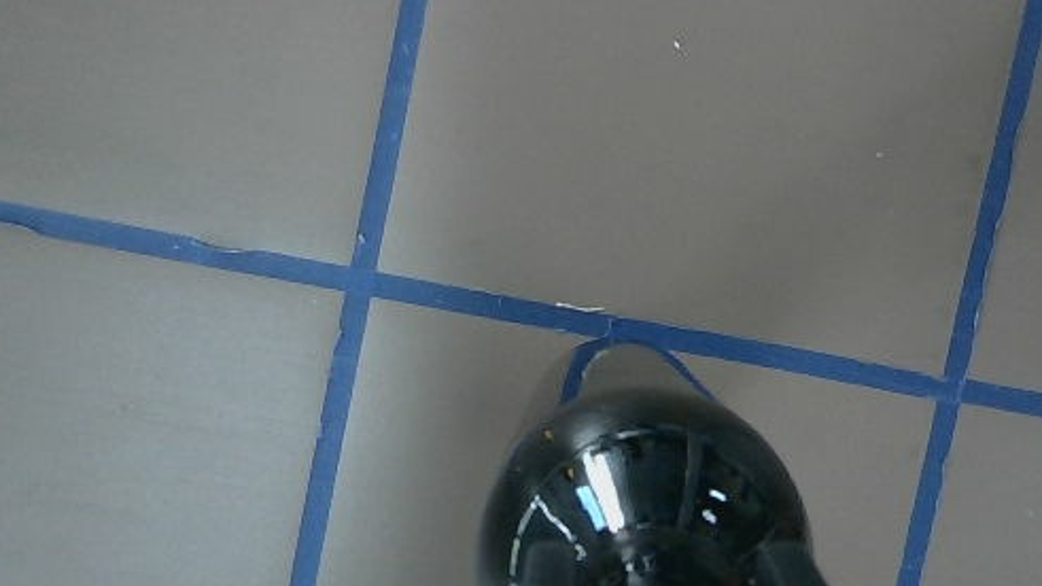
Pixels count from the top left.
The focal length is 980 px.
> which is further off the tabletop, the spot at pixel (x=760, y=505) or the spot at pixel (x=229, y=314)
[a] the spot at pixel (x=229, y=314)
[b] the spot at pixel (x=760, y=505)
[b] the spot at pixel (x=760, y=505)
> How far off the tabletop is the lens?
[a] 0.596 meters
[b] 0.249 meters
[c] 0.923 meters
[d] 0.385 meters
[d] 0.385 meters
